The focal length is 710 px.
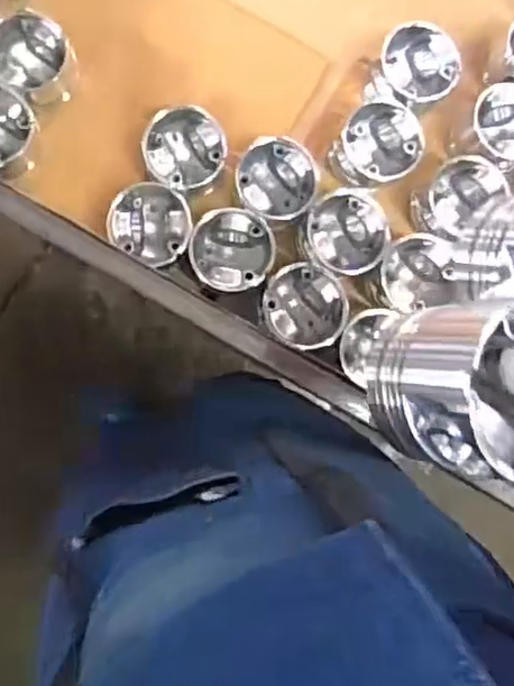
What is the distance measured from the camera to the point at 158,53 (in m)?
0.86

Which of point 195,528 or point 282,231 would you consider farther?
point 282,231

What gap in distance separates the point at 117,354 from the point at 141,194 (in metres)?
0.55

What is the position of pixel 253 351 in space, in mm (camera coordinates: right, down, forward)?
(-4, 5, 580)

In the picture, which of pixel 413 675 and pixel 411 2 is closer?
pixel 413 675

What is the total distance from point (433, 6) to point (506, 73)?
154 millimetres

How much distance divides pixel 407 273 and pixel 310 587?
60.1cm

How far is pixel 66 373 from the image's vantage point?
1.31 metres

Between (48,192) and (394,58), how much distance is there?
449mm

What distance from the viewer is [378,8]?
0.91 metres

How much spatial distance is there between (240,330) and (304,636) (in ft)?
1.10

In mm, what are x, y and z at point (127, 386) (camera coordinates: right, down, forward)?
(-243, 75, 1331)

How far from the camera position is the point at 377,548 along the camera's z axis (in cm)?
29.9

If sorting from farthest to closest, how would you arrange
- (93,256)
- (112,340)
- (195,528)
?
(112,340), (93,256), (195,528)

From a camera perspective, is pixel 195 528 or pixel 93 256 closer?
pixel 195 528

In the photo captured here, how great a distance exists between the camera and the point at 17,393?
1.30 metres

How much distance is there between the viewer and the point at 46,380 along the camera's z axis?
1.31m

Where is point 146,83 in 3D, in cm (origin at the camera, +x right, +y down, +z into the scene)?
(-14.0, -32.8, 85.0)

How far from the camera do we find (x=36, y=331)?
1.28 m

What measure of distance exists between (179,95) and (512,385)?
628mm

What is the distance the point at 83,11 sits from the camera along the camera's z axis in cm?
82.7

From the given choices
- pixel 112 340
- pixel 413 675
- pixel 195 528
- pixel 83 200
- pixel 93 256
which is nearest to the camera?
pixel 413 675

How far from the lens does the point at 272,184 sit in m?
0.83
